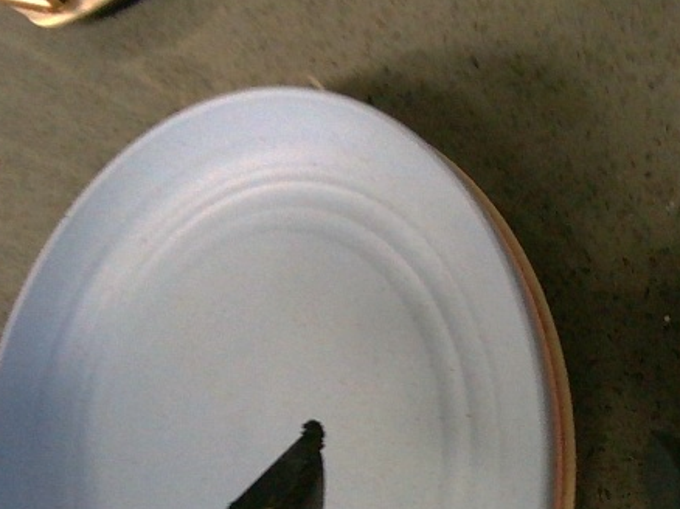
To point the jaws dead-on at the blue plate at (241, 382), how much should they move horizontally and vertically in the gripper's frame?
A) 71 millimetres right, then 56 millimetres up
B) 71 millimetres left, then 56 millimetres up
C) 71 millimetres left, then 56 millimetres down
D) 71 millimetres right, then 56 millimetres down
C
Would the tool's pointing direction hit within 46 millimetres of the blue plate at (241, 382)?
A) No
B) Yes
A
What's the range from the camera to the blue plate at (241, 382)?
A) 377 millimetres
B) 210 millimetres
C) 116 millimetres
B
